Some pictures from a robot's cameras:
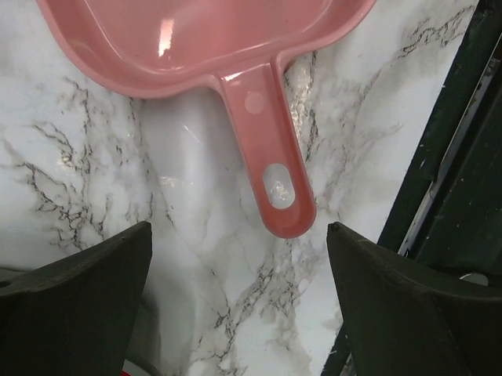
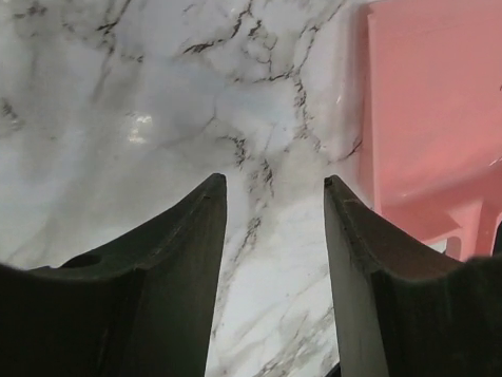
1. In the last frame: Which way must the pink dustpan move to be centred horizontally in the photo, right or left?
left
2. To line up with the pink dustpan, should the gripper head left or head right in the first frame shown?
left
